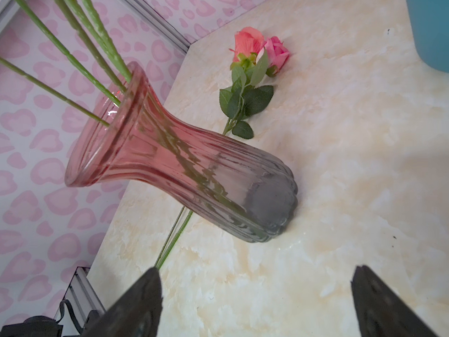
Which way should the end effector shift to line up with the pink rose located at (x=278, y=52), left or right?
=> My answer: right.
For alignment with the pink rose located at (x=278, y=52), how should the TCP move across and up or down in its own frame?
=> Move 42 millimetres to the right and 37 millimetres up.
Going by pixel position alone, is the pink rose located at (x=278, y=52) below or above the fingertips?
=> In the frame, the pink rose located at (x=278, y=52) is above the fingertips.
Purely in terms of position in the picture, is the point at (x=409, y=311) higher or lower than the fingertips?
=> In the picture, the point at (x=409, y=311) appears lower than the fingertips.
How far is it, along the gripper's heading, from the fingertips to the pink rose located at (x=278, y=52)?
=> Roughly 356 millimetres.
